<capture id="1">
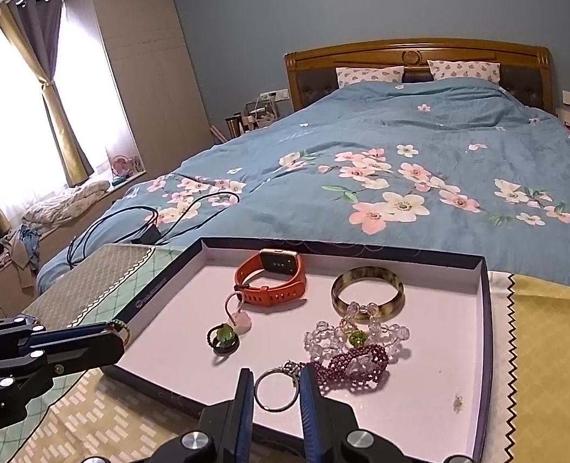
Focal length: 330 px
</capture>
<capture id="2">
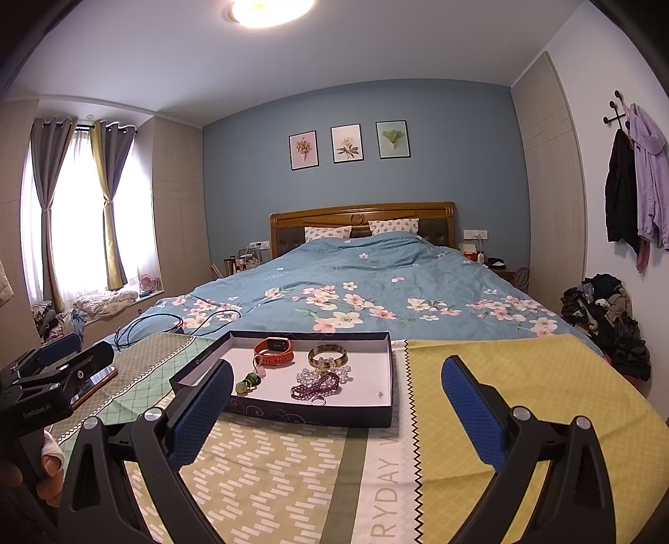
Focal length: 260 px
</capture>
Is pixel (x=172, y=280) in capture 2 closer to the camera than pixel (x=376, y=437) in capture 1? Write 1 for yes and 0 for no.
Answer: 0
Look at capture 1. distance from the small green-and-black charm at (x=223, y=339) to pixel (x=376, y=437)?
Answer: About 0.19 m.
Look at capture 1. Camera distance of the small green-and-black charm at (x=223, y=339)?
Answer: About 0.25 m.
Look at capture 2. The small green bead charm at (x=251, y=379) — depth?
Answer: About 0.34 m.
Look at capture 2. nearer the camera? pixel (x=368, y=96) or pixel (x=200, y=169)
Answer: Pixel (x=368, y=96).
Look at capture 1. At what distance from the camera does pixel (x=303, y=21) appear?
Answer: About 2.09 m.
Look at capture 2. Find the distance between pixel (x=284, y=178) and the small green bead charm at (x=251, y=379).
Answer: About 2.52 m.
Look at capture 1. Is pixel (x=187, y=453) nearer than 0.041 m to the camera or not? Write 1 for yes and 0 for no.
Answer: 0
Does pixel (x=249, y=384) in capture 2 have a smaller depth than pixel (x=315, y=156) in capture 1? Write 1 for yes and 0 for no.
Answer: 1
